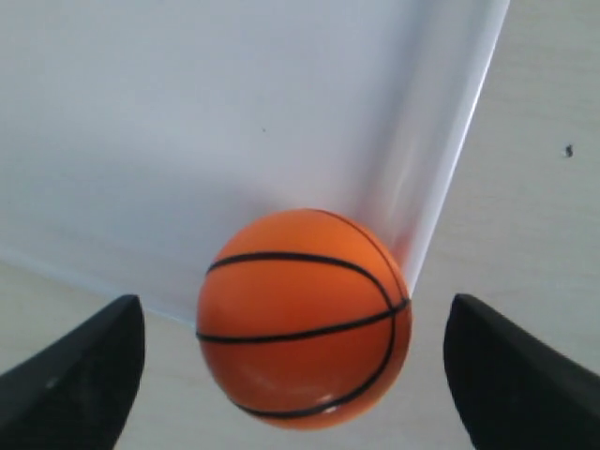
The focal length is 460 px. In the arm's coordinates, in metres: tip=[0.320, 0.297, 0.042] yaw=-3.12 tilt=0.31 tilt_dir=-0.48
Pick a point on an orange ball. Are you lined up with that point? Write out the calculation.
Orange ball: at (305, 318)
Spot straight below the gripper: (296, 328)
Gap right in the image: about 0.005 m
Gap up in the image: about 0.010 m
Image right, in the arm's axes = (cos(yaw), sin(yaw)) = (cos(-3.12), sin(-3.12)) = (-1.000, -0.022)
Image up, in the arm's axes = (-sin(yaw), cos(yaw)) = (0.022, -1.000)
Move = gap right * image right + gap up * image up = 0.005 * (-1.000, -0.022) + 0.010 * (0.022, -1.000) = (-0.005, -0.010) m
New position = tip + move = (0.320, 0.297) + (-0.005, -0.010) = (0.315, 0.287) m
Length of the move = sqrt((-0.005)^2 + (-0.010)^2) = 0.011 m
Lined up (within 0.02 m)? 0.011 < 0.02, so yes
